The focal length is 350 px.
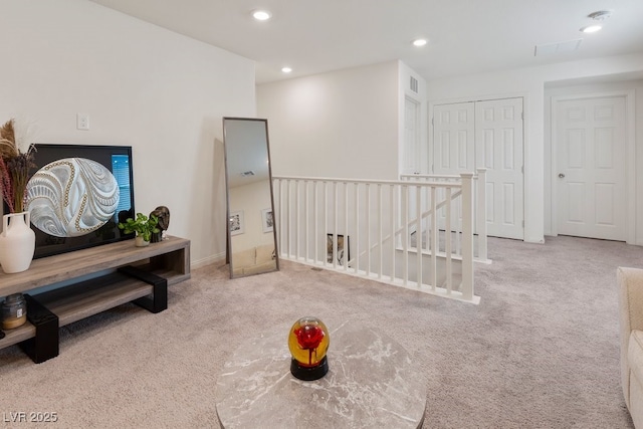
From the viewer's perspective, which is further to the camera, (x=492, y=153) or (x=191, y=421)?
(x=492, y=153)

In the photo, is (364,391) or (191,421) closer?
(364,391)

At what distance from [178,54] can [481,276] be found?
352 centimetres

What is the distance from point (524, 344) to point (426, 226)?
3039 millimetres

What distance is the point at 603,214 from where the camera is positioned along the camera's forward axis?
185 inches

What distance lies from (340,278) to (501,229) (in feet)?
9.89

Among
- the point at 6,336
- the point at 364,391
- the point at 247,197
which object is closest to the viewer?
the point at 364,391

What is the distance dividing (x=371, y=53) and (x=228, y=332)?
128 inches

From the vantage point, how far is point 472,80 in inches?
197

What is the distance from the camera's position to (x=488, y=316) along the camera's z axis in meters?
2.44

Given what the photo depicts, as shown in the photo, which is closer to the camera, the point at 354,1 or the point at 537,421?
the point at 537,421

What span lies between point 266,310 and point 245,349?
4.02 ft

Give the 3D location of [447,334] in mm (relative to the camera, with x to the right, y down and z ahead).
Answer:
(787, 746, 2188)

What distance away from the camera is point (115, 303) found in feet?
7.47

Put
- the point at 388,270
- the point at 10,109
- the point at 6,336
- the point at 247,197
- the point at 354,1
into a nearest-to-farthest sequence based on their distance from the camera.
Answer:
the point at 6,336, the point at 10,109, the point at 354,1, the point at 247,197, the point at 388,270

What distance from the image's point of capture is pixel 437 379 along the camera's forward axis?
1.74 metres

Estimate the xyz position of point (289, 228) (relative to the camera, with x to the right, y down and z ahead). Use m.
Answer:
(-0.35, 0.16, 3.90)

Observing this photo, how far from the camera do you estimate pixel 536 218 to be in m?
4.73

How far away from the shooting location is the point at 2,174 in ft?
6.61

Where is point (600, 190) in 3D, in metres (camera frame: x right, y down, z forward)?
(3.73, -0.32, 4.70)

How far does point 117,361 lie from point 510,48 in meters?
4.54

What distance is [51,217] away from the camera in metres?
2.34

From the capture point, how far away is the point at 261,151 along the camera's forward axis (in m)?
3.66
